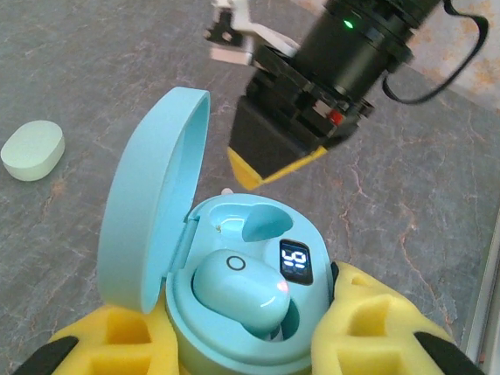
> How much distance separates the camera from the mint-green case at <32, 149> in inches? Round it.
Estimated at 12 in.
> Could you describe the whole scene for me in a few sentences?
A light blue earbud case stands open between two yellow gripper fingers, with one earbud inside, one empty slot and a small lit display. Above it is a black robotic arm or tool with a yellow-edged tip and small green and red lights. A pale green rounded object lies to the left on a dark grey, marbled surface.
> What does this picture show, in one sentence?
It shows an open light blue earbud case with a single earbud in it, held between yellow gripper fingers on a grey marbled surface while a second black robotic arm hovers above.
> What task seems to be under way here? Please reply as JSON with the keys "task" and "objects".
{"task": "handling an open earbud case with two robot arms, possibly to put in or take out an earbud", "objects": ["light blue earbud case", "earbud", "yellow gripper fingers", "black robotic arm"]}
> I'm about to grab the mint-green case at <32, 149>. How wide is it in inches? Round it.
Close to 2 in.
